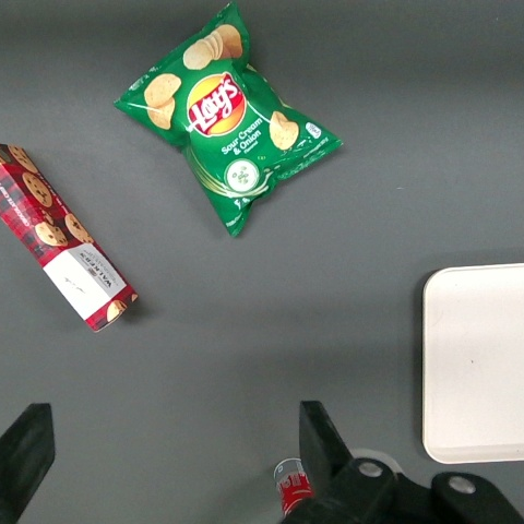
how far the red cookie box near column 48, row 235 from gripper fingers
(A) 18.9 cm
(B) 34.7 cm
B
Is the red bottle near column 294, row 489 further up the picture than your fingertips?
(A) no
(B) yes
A
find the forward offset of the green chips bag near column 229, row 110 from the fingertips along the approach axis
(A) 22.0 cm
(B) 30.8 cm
B
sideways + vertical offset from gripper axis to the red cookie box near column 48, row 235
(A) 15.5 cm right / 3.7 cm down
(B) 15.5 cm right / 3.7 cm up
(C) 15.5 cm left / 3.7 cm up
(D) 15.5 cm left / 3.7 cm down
C
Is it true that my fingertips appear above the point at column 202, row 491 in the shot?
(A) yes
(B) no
A
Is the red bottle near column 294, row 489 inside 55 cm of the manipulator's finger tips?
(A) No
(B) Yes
B
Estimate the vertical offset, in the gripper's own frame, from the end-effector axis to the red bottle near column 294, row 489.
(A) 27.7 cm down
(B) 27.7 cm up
A
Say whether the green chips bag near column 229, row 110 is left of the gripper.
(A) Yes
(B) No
B
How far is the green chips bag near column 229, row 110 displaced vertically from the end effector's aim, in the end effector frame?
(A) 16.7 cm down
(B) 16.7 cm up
B
